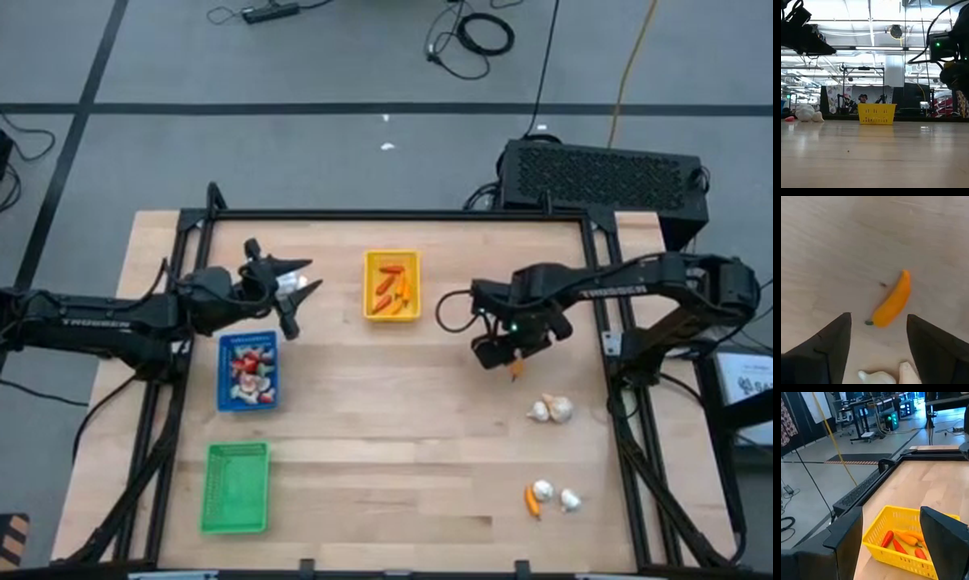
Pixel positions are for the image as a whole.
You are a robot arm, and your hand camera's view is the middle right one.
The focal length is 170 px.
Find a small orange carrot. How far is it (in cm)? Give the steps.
Pixel: (893, 305)
Edges: (876, 326), (910, 278)
Size in the image = sqrt((910 - 876)^2 + (326 - 278)^2) = 59 px
Real size ≈ 4.8 cm
Distance from the camera = focal length * real size / size in the image = 170 * 4.8 / 59 = 13.8 cm
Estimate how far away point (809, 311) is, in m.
0.155
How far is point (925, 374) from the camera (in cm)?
8.1
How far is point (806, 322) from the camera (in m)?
0.162
